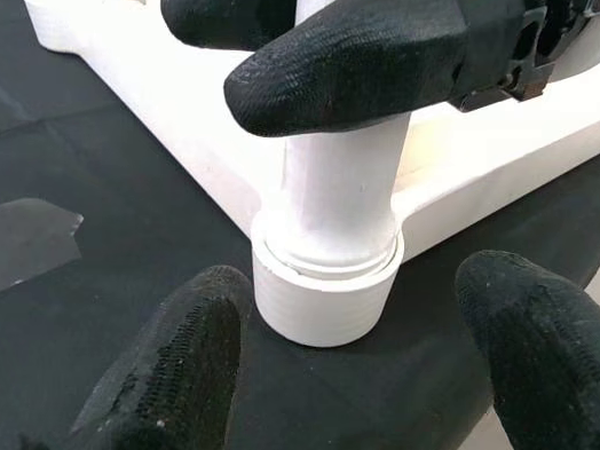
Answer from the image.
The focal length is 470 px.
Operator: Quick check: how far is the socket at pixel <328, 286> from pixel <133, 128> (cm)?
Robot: 20.2
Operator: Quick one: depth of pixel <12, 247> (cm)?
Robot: 21.8
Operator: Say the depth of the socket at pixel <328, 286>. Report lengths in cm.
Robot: 16.5
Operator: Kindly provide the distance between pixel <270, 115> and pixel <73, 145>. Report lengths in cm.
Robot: 23.8
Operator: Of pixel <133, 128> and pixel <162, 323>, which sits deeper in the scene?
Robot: pixel <133, 128>
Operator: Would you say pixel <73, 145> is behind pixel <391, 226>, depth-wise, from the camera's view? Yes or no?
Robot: Yes
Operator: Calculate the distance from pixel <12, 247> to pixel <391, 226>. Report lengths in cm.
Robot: 17.2
